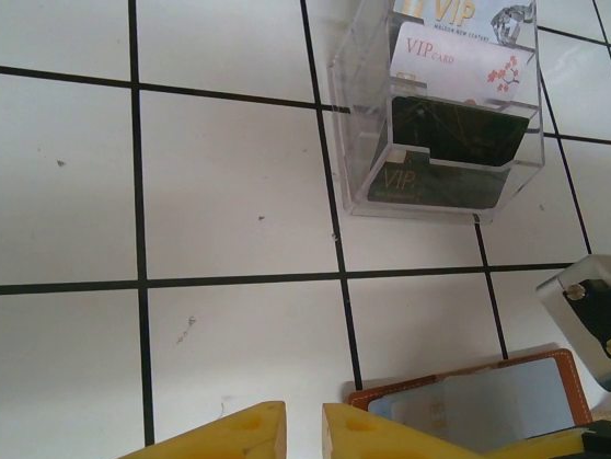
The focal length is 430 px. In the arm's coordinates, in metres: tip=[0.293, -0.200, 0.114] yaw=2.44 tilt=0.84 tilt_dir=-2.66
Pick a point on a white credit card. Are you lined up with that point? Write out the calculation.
White credit card: at (461, 70)
Spot straight below the gripper: (208, 410)
Offset right in the picture: about 0.114 m
Offset up in the picture: about 0.174 m
Picture right, in the arm's axes = (cos(yaw), sin(yaw)) = (cos(2.44), sin(2.44)) = (-0.764, 0.645)
Picture up, in the arm's axes = (-sin(yaw), cos(yaw)) = (-0.645, -0.764)
Move = offset right * picture right + offset up * picture up = 0.114 * (-0.764, 0.645) + 0.174 * (-0.645, -0.764) = (-0.199, -0.059) m
Target = tip + move = (0.293, -0.200) + (-0.199, -0.059) = (0.094, -0.259) m
Length of the move = sqrt((-0.199)^2 + (-0.059)^2) = 0.208 m
Lined up (within 0.02 m)? 0.208 >= 0.02, so no
